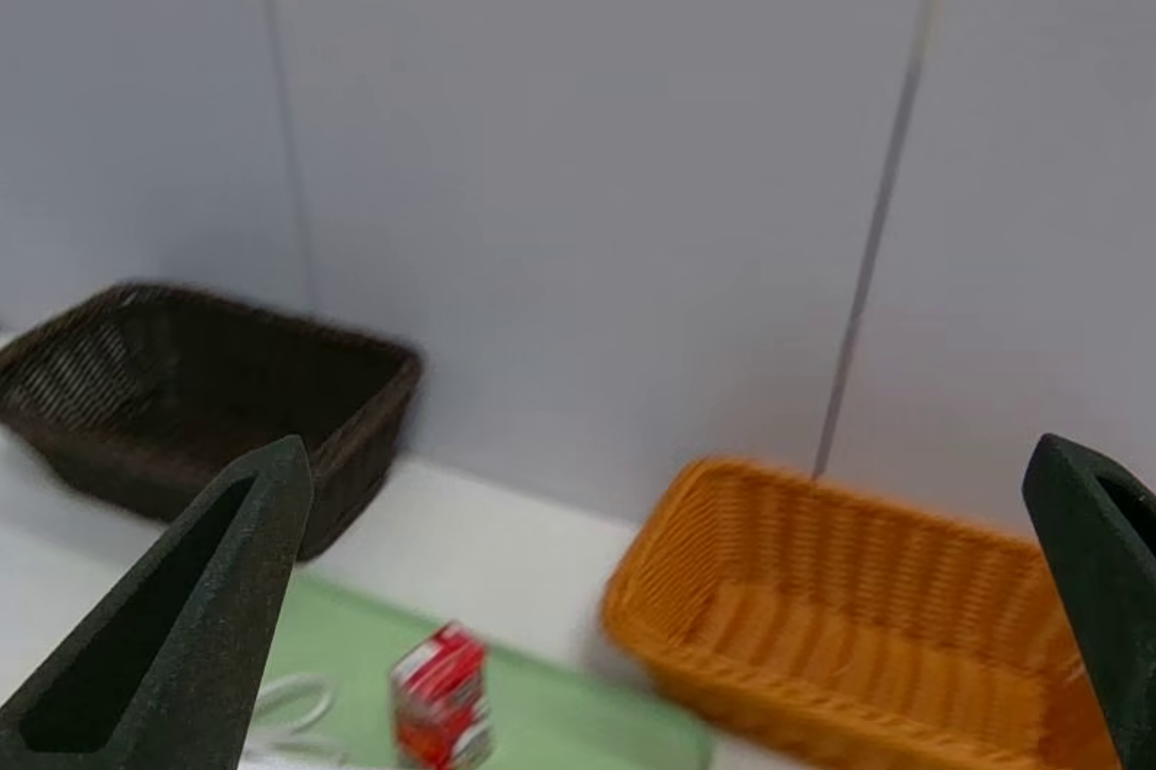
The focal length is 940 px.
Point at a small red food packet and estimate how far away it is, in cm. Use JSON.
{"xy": [437, 679], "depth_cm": 47.2}
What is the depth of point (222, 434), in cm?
75.5
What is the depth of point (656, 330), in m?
0.611
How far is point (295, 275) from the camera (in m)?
0.716
